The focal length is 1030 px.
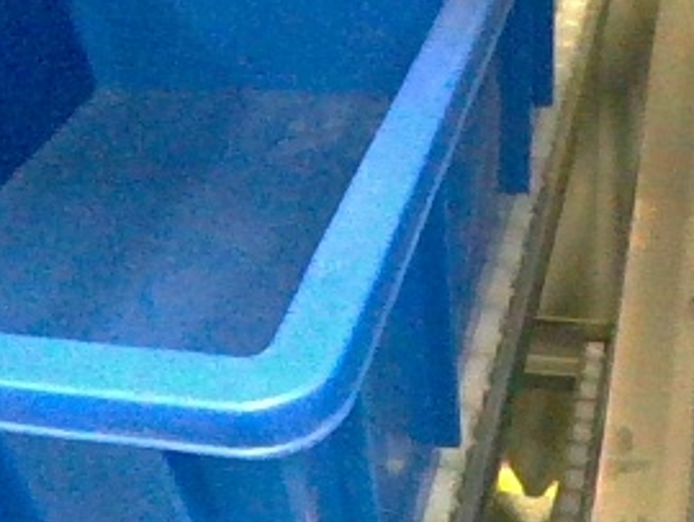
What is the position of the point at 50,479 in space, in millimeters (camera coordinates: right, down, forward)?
(-74, 56, 264)

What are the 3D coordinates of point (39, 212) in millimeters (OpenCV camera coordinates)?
(-180, -27, 642)

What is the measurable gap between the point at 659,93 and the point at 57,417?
1.694 feet

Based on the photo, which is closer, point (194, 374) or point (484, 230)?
point (194, 374)

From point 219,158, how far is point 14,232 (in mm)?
130

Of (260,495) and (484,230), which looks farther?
(484,230)

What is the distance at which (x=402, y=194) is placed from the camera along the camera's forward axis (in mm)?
272

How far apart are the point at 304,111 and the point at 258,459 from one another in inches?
19.79

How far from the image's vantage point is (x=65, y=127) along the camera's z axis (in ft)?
2.404

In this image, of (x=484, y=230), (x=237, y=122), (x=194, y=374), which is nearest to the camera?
(x=194, y=374)

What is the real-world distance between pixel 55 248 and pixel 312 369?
41.7 centimetres

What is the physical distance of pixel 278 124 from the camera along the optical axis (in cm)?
69.6

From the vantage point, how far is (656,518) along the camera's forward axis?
0.356 metres

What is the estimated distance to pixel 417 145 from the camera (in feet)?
0.964

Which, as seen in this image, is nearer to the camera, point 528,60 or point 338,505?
point 338,505

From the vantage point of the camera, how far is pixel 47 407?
0.751 feet

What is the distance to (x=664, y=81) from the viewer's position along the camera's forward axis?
66.5 cm

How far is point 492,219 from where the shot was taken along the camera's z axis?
1.761ft

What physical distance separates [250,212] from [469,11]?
272 mm

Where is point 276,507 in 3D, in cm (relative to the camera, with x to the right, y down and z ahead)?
(-1.7, 6.0, 24.7)

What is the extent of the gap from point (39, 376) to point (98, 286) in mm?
348

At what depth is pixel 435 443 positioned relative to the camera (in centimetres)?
41.3

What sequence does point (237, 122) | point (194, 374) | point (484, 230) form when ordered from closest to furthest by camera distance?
point (194, 374)
point (484, 230)
point (237, 122)
